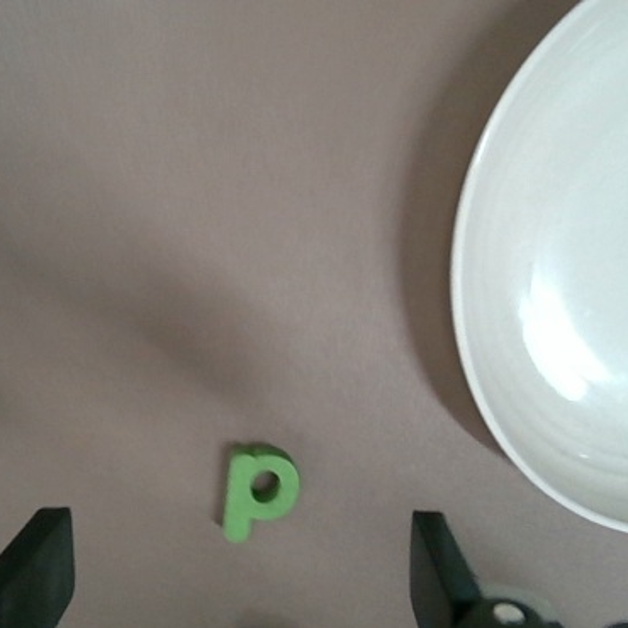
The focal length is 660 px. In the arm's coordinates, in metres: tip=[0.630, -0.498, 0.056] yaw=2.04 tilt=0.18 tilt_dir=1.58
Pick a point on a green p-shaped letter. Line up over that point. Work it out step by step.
Green p-shaped letter: pixel (252, 498)
Where the gripper would land: (221, 458)
Error right in the image ≈ 0.010 m
Error up in the image ≈ -0.013 m
Image right, in the arm's axes = (cos(yaw), sin(yaw)) = (cos(2.04), sin(2.04)) = (-0.452, 0.892)
Image up, in the arm's axes = (-sin(yaw), cos(yaw)) = (-0.892, -0.452)
Move = error right · image right + error up · image up = 0.010 · (-0.452, 0.892) + (-0.013) · (-0.892, -0.452) = (0.007, 0.015) m
New position = tip + move = (0.630, -0.498) + (0.007, 0.015) = (0.637, -0.483) m
Length of the move = √(0.007² + 0.015²) = 0.017 m
Lined up before the move (within 0.02 m)? 0.017 < 0.02, so yes
